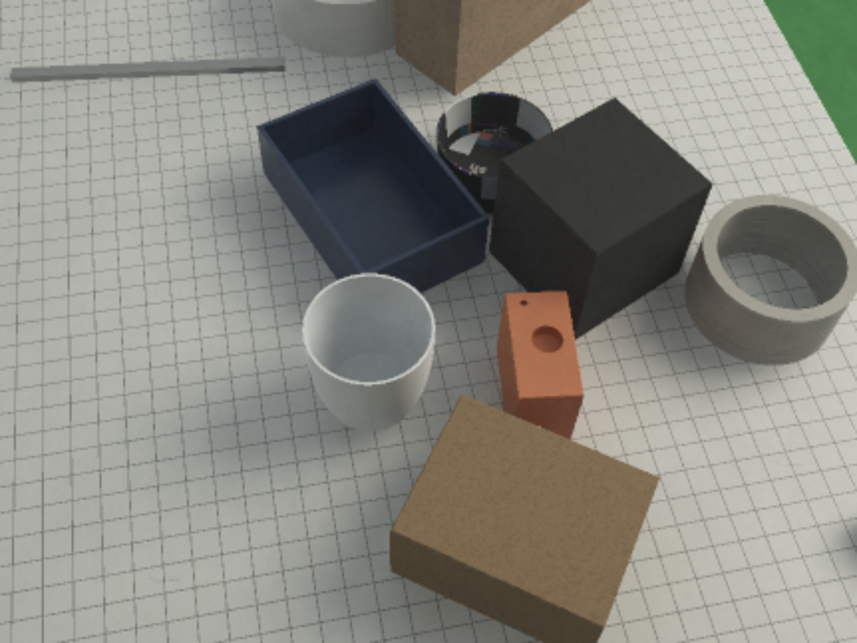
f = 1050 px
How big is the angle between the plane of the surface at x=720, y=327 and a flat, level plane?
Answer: approx. 90 deg
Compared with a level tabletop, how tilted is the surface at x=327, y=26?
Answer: approx. 90 deg
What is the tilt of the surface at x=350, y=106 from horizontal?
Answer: approx. 90 deg
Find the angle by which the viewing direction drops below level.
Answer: approx. 57 deg
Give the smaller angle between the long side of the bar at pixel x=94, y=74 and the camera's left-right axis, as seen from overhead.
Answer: approx. 5 deg
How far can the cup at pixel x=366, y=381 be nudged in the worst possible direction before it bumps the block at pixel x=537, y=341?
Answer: approx. 0.04 m
